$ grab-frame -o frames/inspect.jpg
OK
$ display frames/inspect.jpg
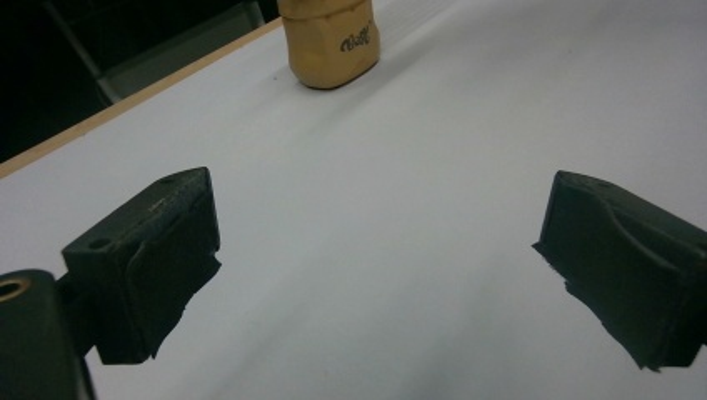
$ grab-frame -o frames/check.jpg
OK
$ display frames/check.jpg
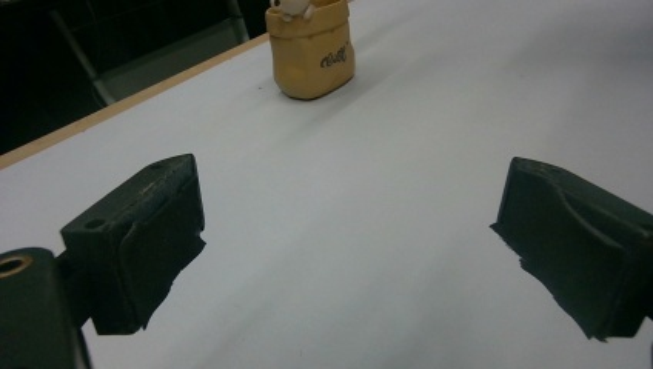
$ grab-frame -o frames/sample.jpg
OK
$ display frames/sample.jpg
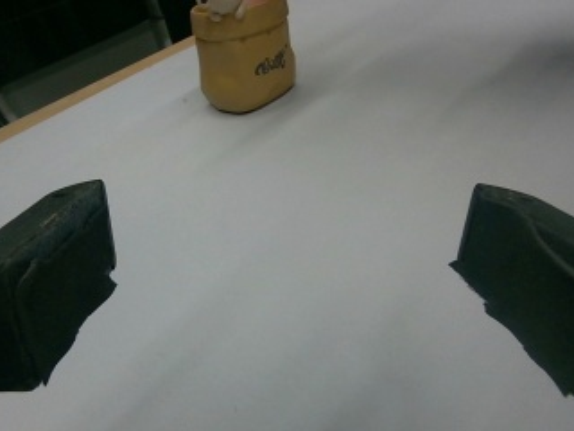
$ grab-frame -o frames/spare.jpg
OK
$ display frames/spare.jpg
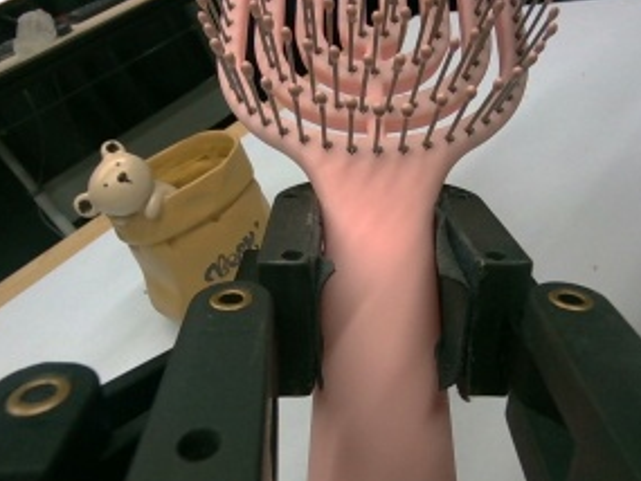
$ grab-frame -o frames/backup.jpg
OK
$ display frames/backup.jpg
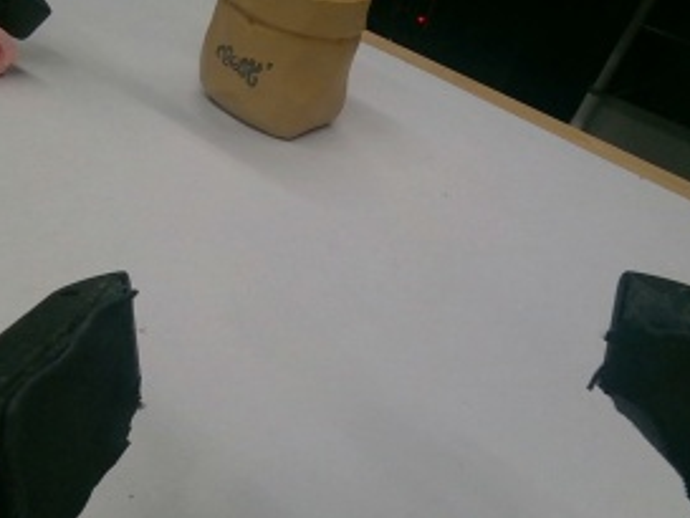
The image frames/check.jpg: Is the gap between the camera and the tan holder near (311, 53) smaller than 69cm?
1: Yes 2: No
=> 1
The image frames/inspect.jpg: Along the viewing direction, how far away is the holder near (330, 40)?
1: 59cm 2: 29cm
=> 2
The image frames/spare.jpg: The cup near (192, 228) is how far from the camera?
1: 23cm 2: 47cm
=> 1
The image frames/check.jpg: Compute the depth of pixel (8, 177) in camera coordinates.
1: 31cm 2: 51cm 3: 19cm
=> 1
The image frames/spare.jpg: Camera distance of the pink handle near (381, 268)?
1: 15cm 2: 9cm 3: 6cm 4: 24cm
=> 2
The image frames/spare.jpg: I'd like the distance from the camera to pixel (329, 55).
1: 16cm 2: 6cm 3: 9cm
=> 3
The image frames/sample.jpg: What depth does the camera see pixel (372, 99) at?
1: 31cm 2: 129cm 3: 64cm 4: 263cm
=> 1
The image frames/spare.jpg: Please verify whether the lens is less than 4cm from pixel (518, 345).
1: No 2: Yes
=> 1
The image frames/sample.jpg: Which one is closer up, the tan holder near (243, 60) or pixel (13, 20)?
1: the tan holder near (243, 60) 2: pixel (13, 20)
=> 1
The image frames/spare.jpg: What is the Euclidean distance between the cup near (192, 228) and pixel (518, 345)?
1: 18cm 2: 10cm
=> 1
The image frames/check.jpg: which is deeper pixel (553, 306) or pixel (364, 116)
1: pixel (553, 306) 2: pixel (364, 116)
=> 2
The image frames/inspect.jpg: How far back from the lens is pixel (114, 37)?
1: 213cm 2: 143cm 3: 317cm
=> 2
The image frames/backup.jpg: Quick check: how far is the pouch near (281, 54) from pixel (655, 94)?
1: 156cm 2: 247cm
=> 1
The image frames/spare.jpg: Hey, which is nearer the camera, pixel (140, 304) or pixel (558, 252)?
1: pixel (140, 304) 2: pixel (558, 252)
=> 2
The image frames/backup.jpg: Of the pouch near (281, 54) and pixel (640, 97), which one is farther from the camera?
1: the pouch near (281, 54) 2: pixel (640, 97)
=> 2
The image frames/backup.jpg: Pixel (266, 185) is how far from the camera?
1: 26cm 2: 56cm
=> 1
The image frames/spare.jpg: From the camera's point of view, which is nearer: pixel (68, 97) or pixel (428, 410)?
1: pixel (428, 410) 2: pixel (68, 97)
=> 1
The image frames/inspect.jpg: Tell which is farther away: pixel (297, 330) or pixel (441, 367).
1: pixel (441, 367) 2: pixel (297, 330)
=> 2
